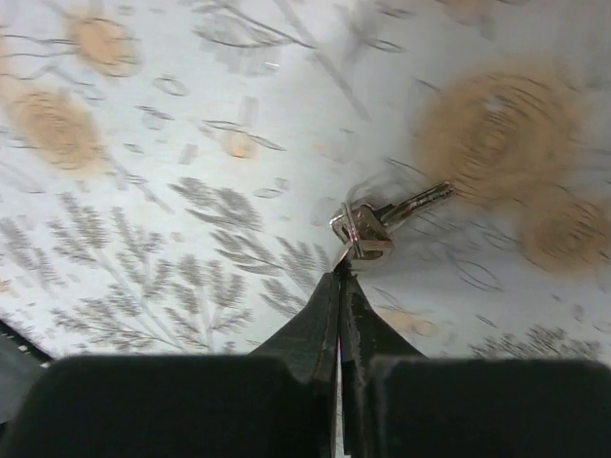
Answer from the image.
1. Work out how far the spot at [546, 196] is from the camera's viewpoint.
0.122 m.
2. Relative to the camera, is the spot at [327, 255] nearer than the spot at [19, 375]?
Yes.
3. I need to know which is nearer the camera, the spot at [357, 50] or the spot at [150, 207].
The spot at [357, 50].
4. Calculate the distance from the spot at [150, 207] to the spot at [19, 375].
0.155 m.
